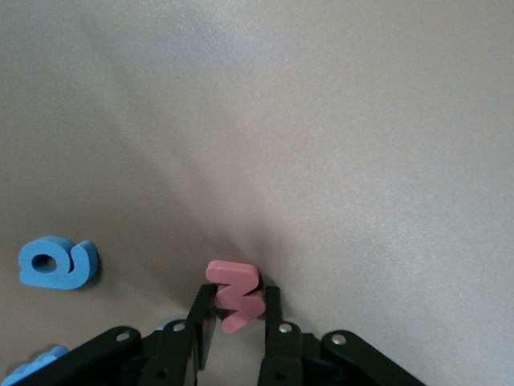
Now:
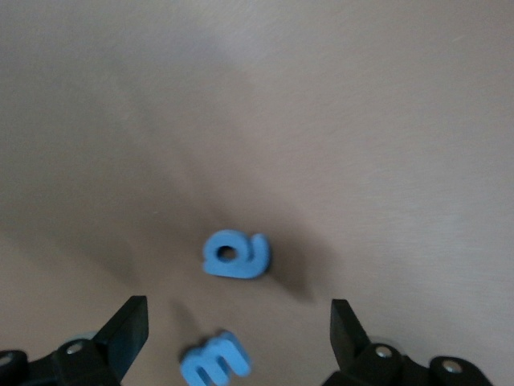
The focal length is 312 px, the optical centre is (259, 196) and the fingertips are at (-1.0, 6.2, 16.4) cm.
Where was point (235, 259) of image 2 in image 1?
[55, 269]
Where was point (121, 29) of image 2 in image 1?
out of view
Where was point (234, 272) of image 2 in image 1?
[53, 283]
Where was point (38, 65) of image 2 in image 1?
out of view
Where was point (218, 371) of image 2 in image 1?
out of view
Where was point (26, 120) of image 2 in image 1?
out of view
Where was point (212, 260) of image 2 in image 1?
[29, 269]
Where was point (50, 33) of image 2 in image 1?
out of view
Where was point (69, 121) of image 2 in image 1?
out of view
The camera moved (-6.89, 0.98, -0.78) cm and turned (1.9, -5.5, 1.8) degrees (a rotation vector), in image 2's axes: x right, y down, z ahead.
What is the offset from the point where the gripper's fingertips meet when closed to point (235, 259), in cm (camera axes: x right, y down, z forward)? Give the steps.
Same point in image 1: (55, 269)
Lens distortion: small
Corrected for the turn = (55, 269) rotated by (-1.9, 5.5, -1.8) degrees = (96, 281)
Shift in x = 96 - 235 = -139 px
Pixels from centre = 96 - 259 = -163 px
Depth = (focal length * move right - pixels from centre * move ahead) / shift = (312 * (-6.89) - (-163) * (-0.78)) / (-139) = (-2149.68 - 127.14) / (-139) = -2276.82 / (-139) = 16.4 cm
Right of the camera = (x - centre x) * depth / focal length = (235 - 259) * 16.4 / 312 = -1.3 cm
Down from the camera = (y - centre y) * depth / focal length = (259 - 196) * 16.4 / 312 = 3.3 cm
From the fingertips = (right, down, depth) - fingertips = (-1.3, 3.3, 16.4) - (-1.0, 6.2, 16.4) = (-0.3, -2.9, 0.0) cm
Between the fingers? no
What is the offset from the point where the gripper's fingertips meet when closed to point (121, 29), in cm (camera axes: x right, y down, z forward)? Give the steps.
Same point in image 1: out of view, so can't triangulate
Estimated depth: about 15.4 cm
Right of the camera = (x - centre x) * depth / focal length = (121 - 259) * 15.4 / 312 = -6.8 cm
Down from the camera = (y - centre y) * depth / focal length = (29 - 196) * 15.4 / 312 = -8.2 cm
From the fingertips = (right, down, depth) - fingertips = (-6.8, -8.2, 15.4) - (-1.0, 6.2, 16.4) = (-5.8, -14.4, -1.0) cm
Between the fingers? no
